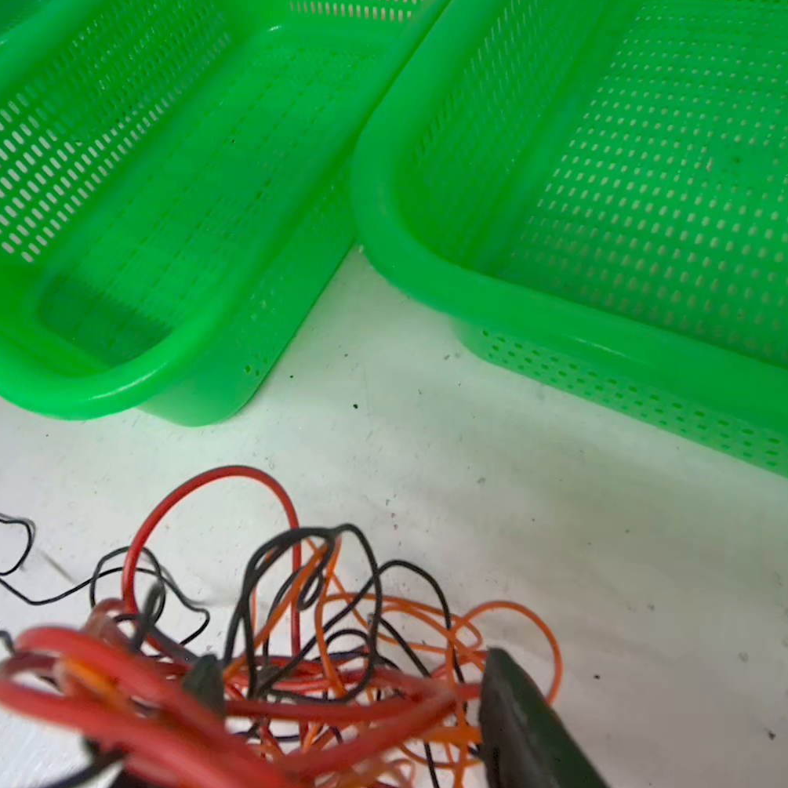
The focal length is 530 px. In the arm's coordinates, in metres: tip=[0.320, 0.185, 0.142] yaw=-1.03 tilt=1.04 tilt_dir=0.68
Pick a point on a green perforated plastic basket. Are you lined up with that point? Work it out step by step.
Green perforated plastic basket: at (742, 167)
Spot straight below the gripper: (417, 704)
Error right in the image: about 0.191 m
Error up in the image: about 0.223 m
Image right, in the arm's axes = (cos(yaw), sin(yaw)) = (cos(-1.03), sin(-1.03)) = (0.515, -0.857)
Image up, in the arm's axes = (-sin(yaw), cos(yaw)) = (0.857, 0.515)
Move = error right * image right + error up * image up = 0.191 * (0.515, -0.857) + 0.223 * (0.857, 0.515) = (0.289, -0.049) m
Target = tip + move = (0.320, 0.185) + (0.289, -0.049) = (0.609, 0.136) m
Distance to move = sqrt(0.289^2 + (-0.049)^2) = 0.293 m
Lined up (within 0.02 m)? 0.293 >= 0.02, so no
